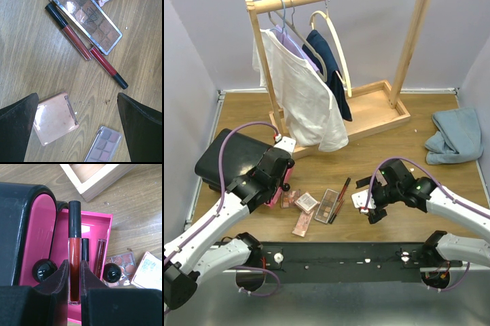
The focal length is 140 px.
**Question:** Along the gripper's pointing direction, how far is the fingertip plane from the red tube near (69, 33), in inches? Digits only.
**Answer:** 4.3

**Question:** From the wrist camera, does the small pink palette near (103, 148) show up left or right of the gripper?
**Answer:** right

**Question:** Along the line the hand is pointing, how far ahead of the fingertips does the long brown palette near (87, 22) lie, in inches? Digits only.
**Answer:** 5.1

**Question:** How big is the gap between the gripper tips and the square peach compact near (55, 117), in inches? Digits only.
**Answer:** 3.5

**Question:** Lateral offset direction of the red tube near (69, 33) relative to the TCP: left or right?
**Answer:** left

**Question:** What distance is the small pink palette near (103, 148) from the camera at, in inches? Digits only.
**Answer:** 10.5

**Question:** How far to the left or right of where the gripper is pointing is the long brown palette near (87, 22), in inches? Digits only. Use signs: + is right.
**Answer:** 0.6

